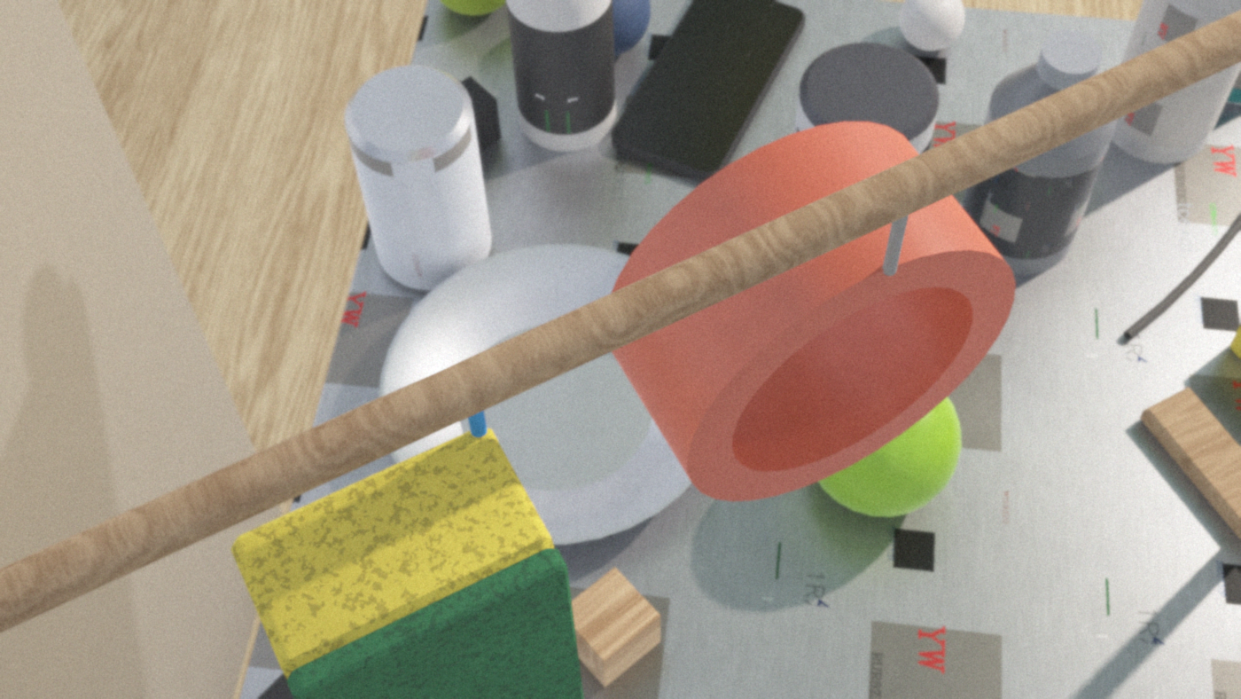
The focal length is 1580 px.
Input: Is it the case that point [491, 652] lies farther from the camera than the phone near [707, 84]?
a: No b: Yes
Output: a
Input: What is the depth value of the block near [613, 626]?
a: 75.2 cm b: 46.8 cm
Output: a
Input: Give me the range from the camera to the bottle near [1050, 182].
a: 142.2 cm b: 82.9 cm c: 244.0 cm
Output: b
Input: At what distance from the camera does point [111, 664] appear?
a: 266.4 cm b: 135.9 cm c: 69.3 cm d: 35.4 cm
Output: b
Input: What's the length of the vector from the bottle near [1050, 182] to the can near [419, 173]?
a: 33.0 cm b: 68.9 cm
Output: a
